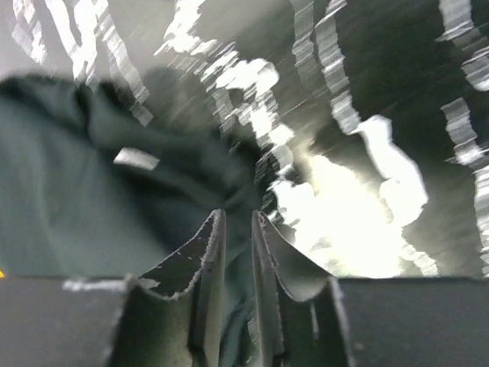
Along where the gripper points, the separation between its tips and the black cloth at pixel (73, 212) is 5.9 cm.
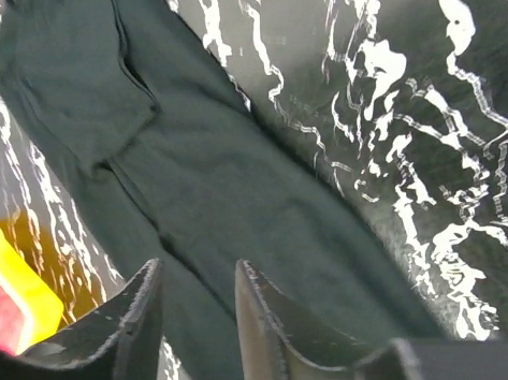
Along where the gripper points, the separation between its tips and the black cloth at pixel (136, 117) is 30.3 cm.
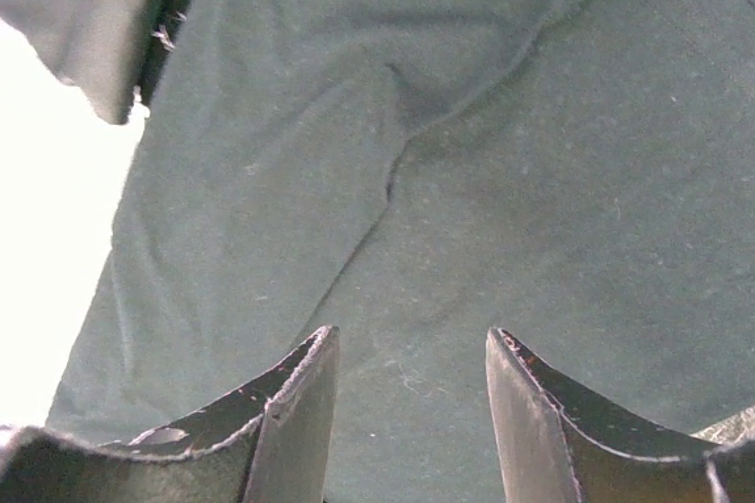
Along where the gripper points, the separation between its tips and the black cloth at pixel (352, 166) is 14.7 cm.
